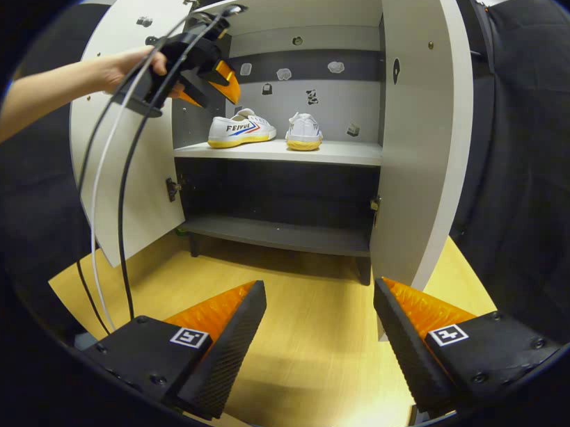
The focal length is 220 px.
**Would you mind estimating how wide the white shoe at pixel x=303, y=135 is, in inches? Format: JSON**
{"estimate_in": 2.5}

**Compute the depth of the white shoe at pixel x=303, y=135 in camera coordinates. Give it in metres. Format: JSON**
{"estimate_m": 0.396}

